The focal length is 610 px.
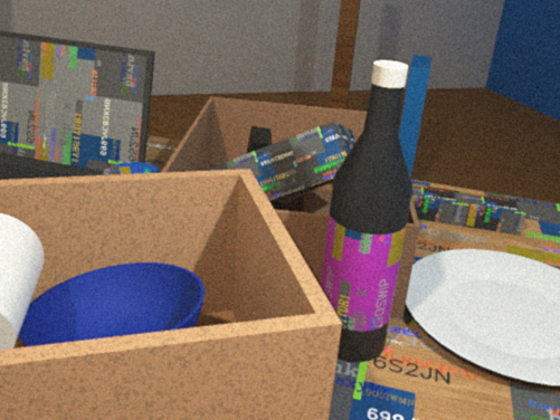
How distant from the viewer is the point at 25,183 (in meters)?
0.559

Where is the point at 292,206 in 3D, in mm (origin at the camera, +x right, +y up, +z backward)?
(18, 6, -900)

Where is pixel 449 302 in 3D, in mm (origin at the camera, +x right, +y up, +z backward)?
(203, -110, -736)

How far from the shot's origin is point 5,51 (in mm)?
948

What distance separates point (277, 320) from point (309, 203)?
0.547m

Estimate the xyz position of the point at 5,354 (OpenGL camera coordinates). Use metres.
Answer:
(-0.161, -0.084, -0.359)

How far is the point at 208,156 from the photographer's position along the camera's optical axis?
103.1 cm

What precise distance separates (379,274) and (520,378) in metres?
0.175

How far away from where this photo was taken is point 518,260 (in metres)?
0.814

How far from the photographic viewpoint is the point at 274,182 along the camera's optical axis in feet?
2.304

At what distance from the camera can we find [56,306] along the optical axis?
1.745 ft

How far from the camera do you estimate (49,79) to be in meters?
0.941

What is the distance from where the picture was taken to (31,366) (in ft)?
1.172

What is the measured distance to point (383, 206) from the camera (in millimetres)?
552
